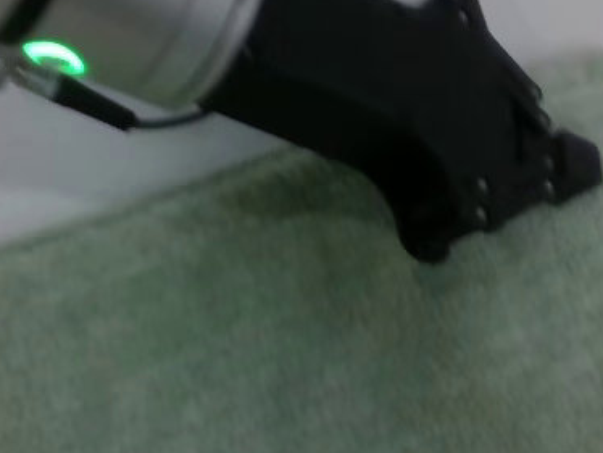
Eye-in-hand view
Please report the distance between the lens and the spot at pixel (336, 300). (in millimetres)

304 millimetres

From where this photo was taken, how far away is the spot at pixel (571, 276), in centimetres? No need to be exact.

32 centimetres

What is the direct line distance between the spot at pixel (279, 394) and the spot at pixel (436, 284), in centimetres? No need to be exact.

6 centimetres

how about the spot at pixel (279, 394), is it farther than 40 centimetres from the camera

no

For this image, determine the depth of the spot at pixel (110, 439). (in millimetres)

277 millimetres

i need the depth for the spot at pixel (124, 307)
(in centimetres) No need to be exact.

29 centimetres

